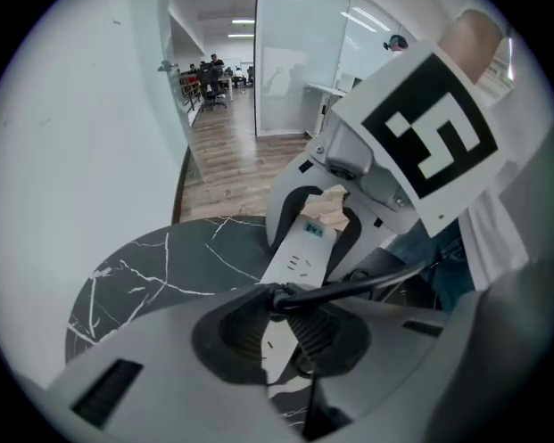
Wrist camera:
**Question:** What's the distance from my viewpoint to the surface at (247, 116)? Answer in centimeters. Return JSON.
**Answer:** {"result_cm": 216.8}

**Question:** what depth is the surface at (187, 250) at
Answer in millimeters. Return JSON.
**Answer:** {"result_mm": 154}

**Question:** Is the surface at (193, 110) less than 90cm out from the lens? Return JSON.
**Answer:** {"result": false}

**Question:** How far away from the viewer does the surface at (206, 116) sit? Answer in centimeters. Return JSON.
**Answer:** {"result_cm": 222.1}

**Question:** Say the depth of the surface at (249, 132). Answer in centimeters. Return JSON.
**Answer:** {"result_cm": 179.2}

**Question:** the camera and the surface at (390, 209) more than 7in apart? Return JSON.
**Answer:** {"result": false}

